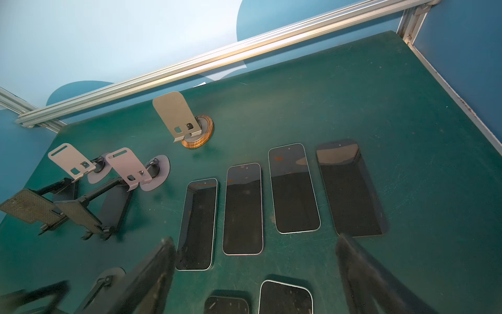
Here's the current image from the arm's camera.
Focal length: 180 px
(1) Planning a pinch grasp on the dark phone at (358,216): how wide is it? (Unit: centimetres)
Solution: 7.2 cm
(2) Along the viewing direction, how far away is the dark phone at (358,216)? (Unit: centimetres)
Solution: 26.2 cm
